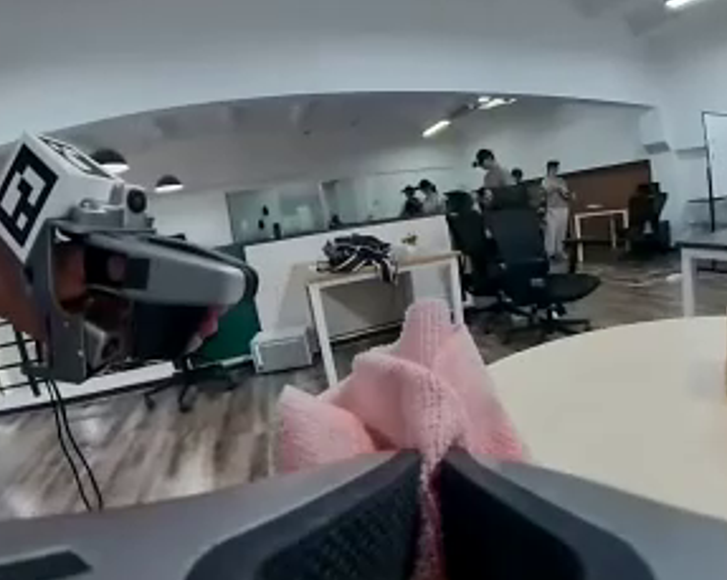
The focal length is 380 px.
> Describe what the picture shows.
A gripper holds a pink cloth beside a round pale table in an office-like room, with another gripper device at the left and people, desks and black chairs in the background.
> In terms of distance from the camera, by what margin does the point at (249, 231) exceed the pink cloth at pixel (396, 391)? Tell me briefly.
Close to 466cm.
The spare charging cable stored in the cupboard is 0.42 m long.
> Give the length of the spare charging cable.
0.42 m
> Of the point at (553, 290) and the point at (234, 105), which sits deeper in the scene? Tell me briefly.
Looks like the point at (234, 105).
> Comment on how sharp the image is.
The image is somewhat soft and low in resolution, with background details looking blurry.
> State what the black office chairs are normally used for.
They are normally used for sitting, usually at a desk.
